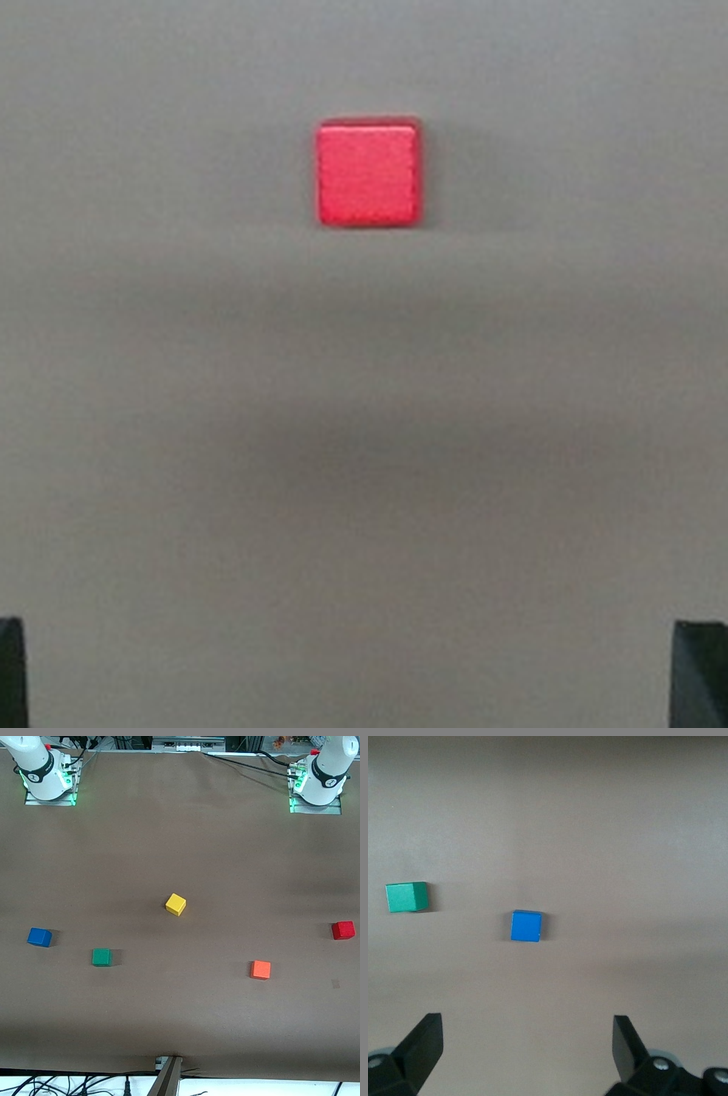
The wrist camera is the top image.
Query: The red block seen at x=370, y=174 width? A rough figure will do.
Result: 5 cm
